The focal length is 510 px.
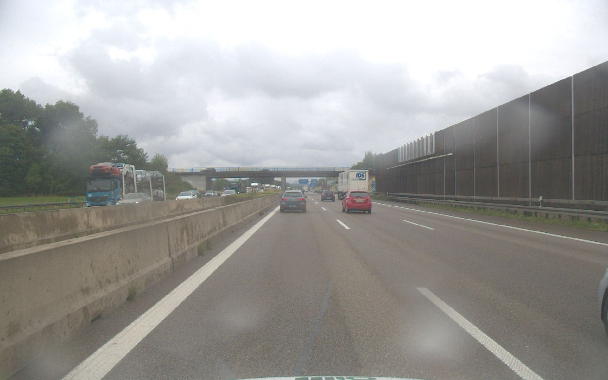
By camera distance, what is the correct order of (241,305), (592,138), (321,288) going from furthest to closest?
(592,138) → (321,288) → (241,305)

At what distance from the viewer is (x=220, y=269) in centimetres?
961

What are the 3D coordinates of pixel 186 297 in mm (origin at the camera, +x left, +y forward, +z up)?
(1709, 7163, -1471)

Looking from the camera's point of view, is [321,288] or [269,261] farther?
[269,261]

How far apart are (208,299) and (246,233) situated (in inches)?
407

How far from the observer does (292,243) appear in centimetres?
1453

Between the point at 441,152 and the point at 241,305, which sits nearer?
the point at 241,305

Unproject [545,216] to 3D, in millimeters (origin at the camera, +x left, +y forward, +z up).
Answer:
(-12239, 26427, -1465)

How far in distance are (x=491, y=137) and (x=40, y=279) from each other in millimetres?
36794

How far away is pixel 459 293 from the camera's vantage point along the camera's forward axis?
25.0 feet

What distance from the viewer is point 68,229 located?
13853mm

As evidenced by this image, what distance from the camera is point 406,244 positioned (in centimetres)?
1413

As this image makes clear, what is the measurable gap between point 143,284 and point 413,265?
5.50 metres

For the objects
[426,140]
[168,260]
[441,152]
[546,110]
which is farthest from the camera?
[426,140]

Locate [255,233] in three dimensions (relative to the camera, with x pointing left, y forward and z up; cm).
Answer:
(185, 1757, -152)

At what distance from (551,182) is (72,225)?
24954 mm

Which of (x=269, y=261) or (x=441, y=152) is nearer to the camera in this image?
(x=269, y=261)

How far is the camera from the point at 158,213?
2278cm

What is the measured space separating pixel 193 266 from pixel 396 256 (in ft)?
15.3

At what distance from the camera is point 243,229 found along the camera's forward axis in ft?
62.3

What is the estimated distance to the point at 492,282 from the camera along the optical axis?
8.56 m

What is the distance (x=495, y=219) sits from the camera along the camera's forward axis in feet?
89.2

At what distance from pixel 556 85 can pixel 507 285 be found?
23376mm
